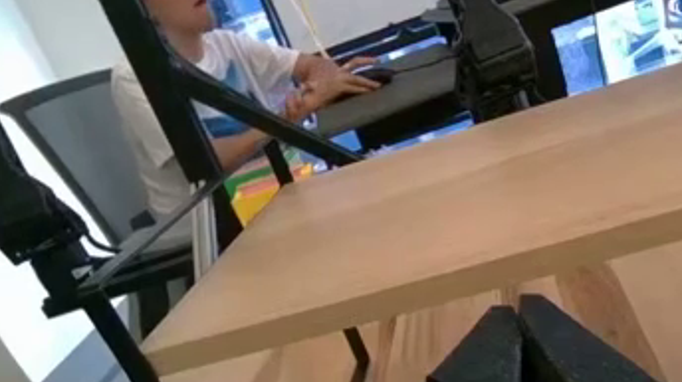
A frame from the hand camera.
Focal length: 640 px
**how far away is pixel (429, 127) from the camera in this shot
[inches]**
45.7 inches

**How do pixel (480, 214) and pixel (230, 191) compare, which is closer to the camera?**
pixel (480, 214)

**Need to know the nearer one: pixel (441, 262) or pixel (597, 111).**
pixel (441, 262)

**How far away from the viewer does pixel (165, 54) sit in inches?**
29.8 inches

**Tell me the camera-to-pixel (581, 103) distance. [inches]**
13.6 inches

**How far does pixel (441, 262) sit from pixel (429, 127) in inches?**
37.4 inches

